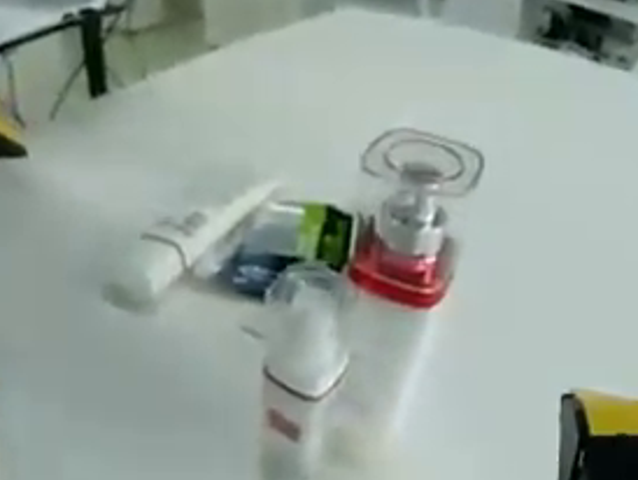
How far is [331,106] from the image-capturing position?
0.603 metres

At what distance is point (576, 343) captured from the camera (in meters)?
0.312

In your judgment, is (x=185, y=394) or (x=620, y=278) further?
(x=620, y=278)

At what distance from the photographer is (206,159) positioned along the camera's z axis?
478 millimetres

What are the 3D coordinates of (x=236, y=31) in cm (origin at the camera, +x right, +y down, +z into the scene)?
(-49.3, -126.0, 277.1)

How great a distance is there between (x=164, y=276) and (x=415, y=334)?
194 mm

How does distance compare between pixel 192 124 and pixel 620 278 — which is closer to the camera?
pixel 620 278

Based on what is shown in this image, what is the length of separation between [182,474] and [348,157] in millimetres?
354

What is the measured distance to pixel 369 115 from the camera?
23.16 inches

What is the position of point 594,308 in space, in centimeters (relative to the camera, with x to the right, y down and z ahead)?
(21.5, 5.8, 34.0)

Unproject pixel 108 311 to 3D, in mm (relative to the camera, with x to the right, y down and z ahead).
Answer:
(-141, 51, 311)

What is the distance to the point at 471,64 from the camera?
801mm

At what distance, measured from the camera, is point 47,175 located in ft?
1.438

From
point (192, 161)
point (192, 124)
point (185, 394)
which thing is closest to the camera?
point (185, 394)

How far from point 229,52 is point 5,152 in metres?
0.594

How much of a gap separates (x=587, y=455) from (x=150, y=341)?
0.885 ft

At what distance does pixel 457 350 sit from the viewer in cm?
30.8

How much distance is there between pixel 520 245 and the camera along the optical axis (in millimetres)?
398

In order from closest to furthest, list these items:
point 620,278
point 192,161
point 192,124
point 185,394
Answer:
point 185,394, point 620,278, point 192,161, point 192,124

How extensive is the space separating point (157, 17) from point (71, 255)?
11.562ft

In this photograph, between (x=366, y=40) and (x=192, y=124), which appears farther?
(x=366, y=40)

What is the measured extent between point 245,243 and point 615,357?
289 millimetres

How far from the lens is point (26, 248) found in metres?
0.351
